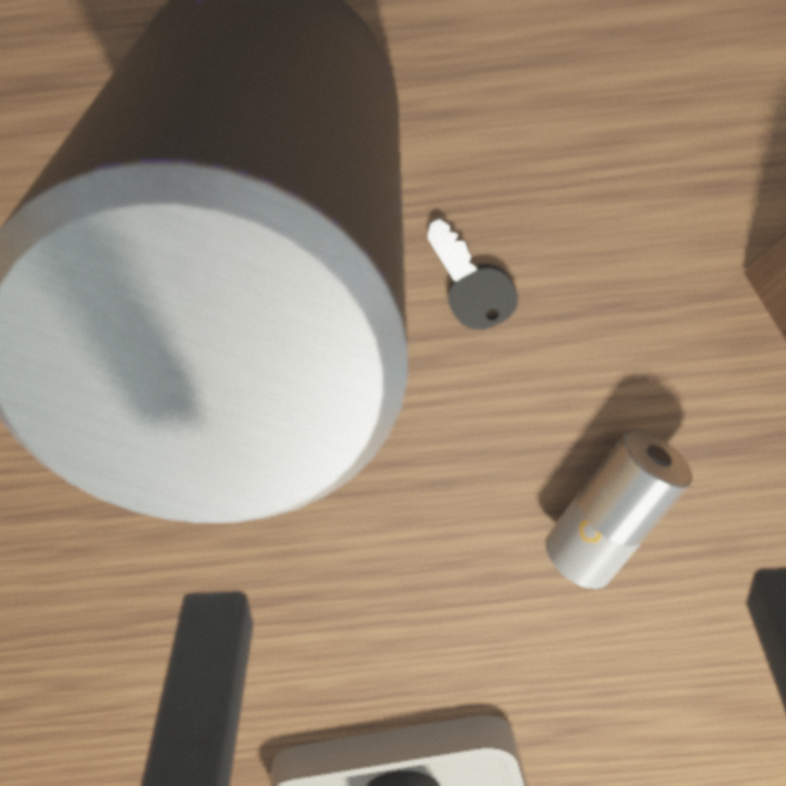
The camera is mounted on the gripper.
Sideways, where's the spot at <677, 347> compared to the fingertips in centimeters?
Just about 6.9 cm right.
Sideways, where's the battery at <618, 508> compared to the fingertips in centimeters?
Just about 5.1 cm right.
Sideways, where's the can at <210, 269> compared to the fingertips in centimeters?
Just about 4.0 cm left.
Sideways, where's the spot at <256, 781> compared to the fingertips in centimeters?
Just about 8.7 cm left.
